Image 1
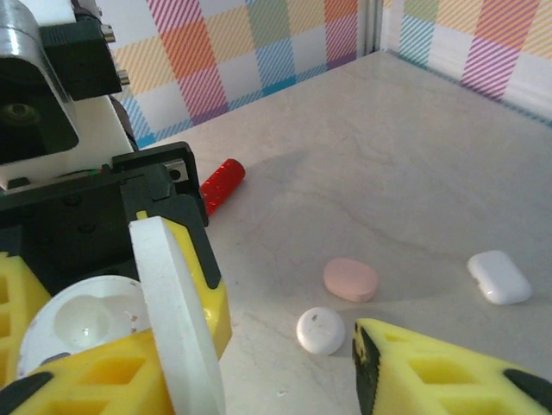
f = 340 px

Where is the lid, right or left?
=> left
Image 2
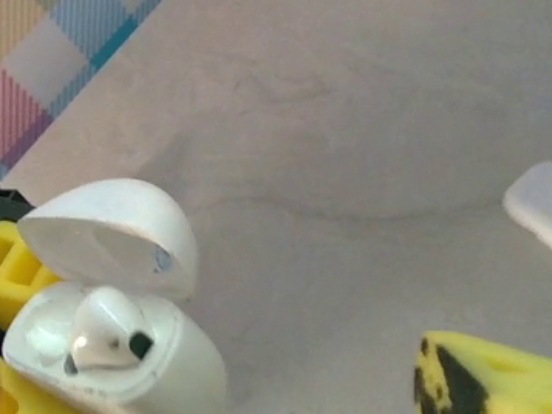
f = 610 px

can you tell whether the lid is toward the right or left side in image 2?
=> left
